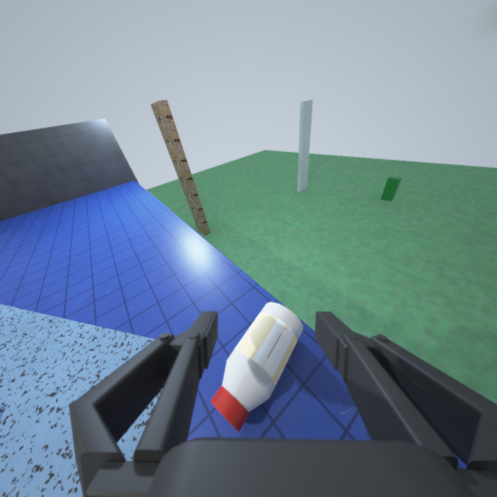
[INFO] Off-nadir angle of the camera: 52°
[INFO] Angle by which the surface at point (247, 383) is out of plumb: 55°
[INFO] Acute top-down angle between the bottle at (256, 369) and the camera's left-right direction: 54°
